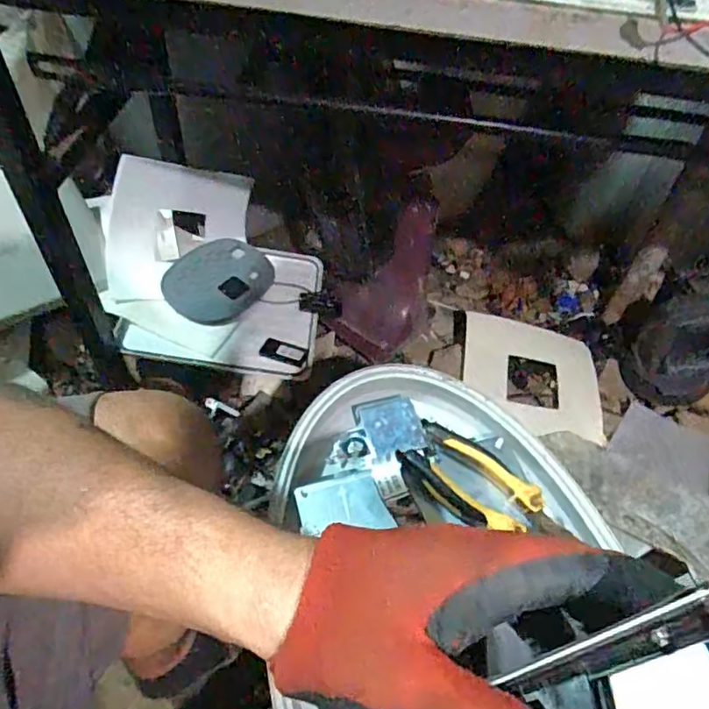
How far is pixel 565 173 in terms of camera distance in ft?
3.843

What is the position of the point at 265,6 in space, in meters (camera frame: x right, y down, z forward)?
(-0.061, -0.239, 0.396)

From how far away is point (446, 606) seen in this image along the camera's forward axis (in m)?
0.216

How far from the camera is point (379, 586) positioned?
21.9 cm

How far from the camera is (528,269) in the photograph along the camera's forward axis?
4.253 ft

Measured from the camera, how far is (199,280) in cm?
97.0

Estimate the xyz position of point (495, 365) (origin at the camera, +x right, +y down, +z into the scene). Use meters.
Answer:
(0.260, 0.019, 1.059)

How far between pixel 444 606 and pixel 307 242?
45.63 inches

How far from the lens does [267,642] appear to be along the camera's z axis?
0.734 ft

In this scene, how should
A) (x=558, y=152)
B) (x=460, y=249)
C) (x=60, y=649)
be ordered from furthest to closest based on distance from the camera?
(x=460, y=249) → (x=558, y=152) → (x=60, y=649)

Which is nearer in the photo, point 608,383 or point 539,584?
point 539,584

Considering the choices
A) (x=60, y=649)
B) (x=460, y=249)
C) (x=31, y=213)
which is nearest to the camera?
(x=60, y=649)

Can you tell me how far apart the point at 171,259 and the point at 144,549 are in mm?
790

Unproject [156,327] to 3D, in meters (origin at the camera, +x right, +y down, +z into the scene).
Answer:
(-0.304, -0.042, 0.884)

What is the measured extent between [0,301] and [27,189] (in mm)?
312

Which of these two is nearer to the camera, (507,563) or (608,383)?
(507,563)

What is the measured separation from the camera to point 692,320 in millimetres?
1012

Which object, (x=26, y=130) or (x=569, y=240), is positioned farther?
(x=569, y=240)

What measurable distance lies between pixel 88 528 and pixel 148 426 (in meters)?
0.115

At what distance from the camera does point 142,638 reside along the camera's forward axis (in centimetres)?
46.0

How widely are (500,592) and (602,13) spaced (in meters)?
0.364

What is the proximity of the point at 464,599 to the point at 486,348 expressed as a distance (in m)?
0.879

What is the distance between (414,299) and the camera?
39.11 inches
